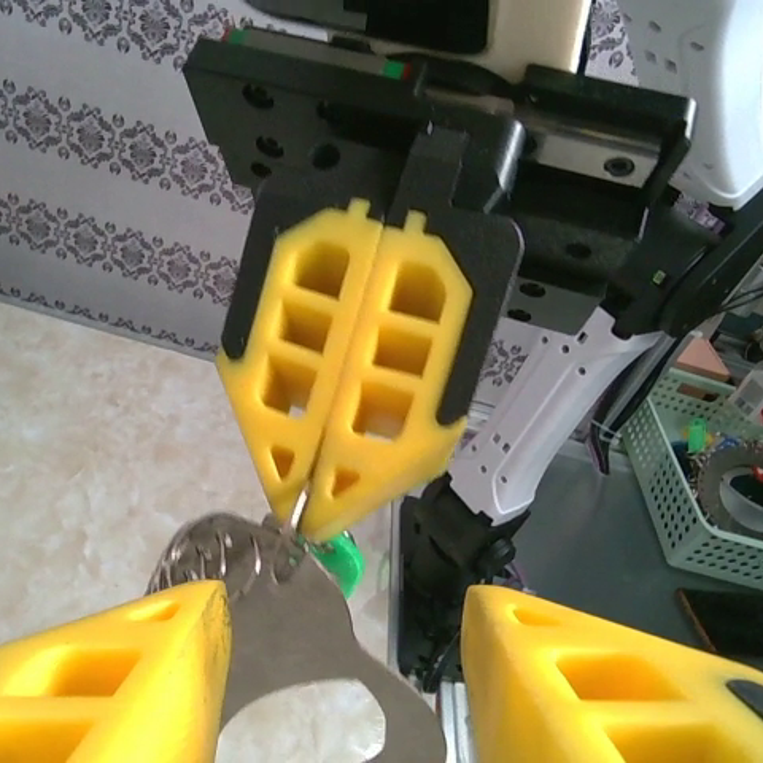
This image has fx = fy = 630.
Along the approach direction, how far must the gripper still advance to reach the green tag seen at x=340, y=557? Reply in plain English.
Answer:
1.4 in forward.
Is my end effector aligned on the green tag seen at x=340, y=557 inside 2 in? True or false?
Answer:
true
